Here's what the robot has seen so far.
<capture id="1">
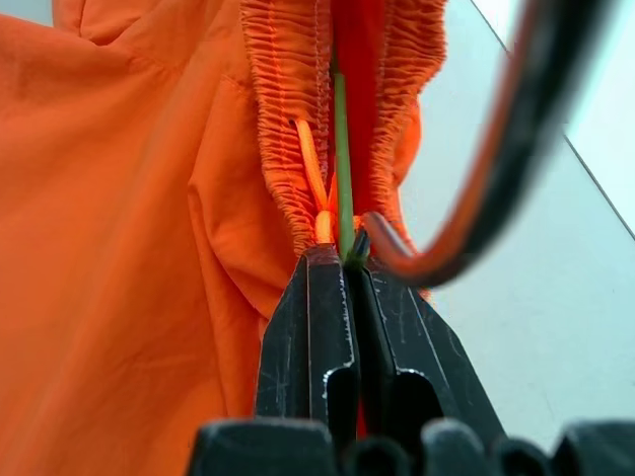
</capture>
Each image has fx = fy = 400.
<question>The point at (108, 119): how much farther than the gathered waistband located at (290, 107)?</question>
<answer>5.3 centimetres</answer>
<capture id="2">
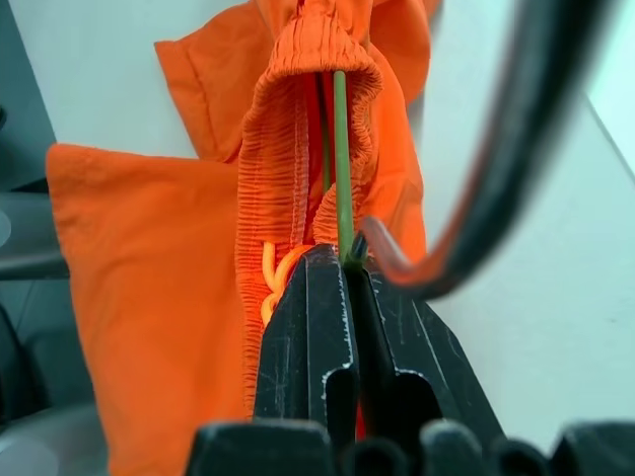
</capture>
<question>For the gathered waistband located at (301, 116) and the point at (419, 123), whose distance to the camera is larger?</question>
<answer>the point at (419, 123)</answer>
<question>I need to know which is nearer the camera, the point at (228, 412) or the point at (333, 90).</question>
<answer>the point at (333, 90)</answer>
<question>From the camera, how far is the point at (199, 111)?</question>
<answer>26.3 centimetres</answer>
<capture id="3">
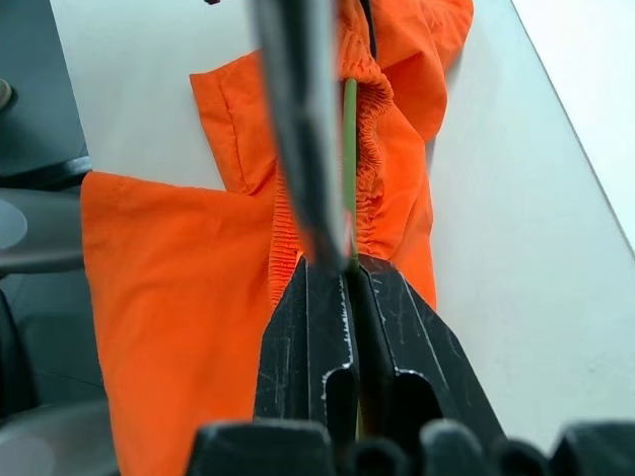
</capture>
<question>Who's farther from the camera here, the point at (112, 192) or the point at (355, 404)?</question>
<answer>the point at (112, 192)</answer>
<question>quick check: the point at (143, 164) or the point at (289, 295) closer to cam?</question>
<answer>the point at (289, 295)</answer>
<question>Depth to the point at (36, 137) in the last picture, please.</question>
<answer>93.2 centimetres</answer>
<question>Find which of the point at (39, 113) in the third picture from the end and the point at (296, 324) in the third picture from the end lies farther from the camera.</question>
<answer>the point at (39, 113) in the third picture from the end</answer>
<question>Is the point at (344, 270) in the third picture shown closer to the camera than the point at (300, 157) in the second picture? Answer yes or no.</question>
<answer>yes</answer>
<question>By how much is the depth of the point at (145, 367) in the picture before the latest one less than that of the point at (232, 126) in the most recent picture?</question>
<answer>5.5 centimetres</answer>
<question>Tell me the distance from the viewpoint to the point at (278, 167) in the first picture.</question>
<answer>10.7 centimetres</answer>
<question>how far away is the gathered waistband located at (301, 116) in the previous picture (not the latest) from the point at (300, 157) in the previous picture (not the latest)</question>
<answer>1.3 centimetres</answer>
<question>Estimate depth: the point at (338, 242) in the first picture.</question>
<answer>9.3 centimetres</answer>
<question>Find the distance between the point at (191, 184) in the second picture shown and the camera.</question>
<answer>24.8 centimetres</answer>
